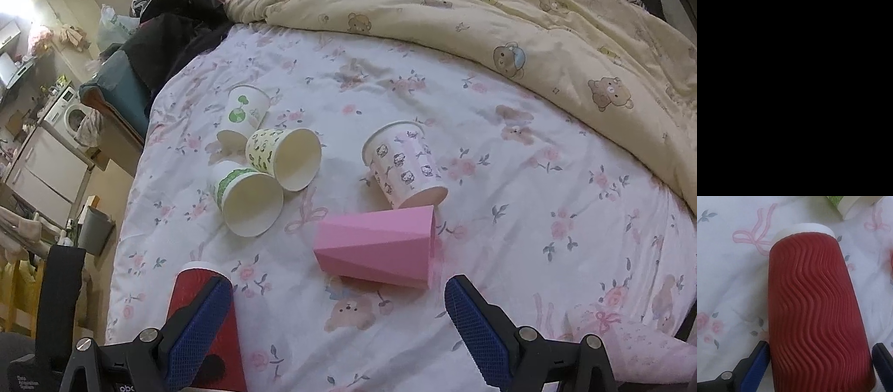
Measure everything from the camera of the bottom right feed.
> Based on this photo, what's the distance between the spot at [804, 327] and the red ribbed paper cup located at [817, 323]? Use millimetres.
8 millimetres
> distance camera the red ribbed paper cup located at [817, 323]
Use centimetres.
8.6 centimetres
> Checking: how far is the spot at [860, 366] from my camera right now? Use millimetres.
80 millimetres
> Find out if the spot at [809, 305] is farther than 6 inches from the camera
no
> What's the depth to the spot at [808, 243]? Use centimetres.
10.2 centimetres
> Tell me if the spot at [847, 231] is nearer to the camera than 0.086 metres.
no
